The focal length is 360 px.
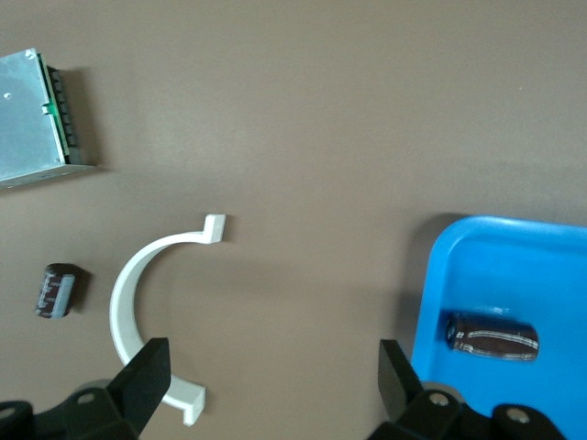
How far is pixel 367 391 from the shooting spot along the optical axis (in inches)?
12.68

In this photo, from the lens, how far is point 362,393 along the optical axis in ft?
1.059

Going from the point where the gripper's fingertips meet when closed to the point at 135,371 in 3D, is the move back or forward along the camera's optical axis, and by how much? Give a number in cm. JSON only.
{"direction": "back", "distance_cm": 4.3}

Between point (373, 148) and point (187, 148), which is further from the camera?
point (187, 148)

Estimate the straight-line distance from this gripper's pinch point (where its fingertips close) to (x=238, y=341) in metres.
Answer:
0.183

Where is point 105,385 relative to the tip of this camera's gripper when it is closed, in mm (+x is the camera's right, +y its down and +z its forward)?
(-53, -9, -47)

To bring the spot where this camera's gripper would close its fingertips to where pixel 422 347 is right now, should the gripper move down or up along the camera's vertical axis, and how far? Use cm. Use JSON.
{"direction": "down", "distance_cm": 3.5}

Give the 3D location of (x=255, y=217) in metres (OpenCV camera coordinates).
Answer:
(-0.037, -0.006, 0.318)

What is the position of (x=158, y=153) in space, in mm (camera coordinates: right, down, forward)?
(-127, -65, 325)

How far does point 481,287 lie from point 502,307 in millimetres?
24

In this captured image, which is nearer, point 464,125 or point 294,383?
point 464,125

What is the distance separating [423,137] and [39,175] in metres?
0.340

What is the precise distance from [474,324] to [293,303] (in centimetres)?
15.0

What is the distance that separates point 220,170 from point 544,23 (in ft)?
0.915

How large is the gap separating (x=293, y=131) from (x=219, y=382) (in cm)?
24.7

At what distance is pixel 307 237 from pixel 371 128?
107 mm

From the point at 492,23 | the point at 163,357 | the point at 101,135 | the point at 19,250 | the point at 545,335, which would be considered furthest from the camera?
the point at 19,250

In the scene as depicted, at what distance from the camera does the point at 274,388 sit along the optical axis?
336mm

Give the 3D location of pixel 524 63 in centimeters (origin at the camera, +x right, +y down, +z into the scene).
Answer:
(17.5, -12.3, 27.0)

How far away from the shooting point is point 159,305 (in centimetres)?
34.4

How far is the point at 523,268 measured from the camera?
0.941 feet

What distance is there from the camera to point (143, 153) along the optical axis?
328 millimetres

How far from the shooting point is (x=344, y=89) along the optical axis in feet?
0.961

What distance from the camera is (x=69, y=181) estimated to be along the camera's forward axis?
343 millimetres

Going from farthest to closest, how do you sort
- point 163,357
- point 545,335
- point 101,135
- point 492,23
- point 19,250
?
point 19,250 → point 101,135 → point 545,335 → point 492,23 → point 163,357

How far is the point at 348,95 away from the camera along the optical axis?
0.293 meters
